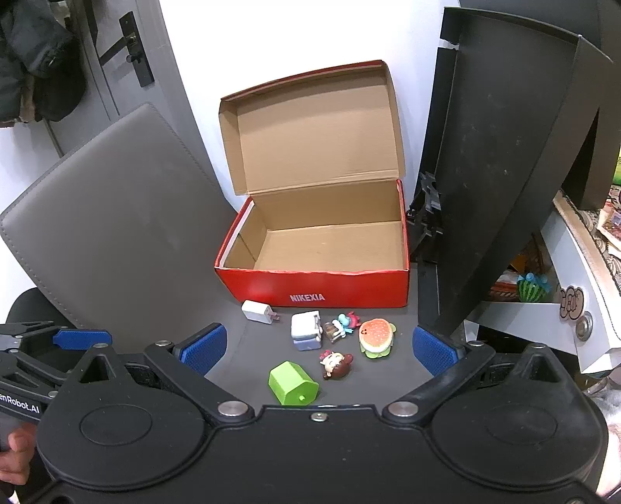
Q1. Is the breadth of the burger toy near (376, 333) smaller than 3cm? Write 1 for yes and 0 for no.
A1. 0

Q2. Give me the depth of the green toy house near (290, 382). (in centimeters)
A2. About 34cm.

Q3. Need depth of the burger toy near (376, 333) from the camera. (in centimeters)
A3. Somewhere near 40cm.

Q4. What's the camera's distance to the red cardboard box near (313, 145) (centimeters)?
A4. About 53cm.

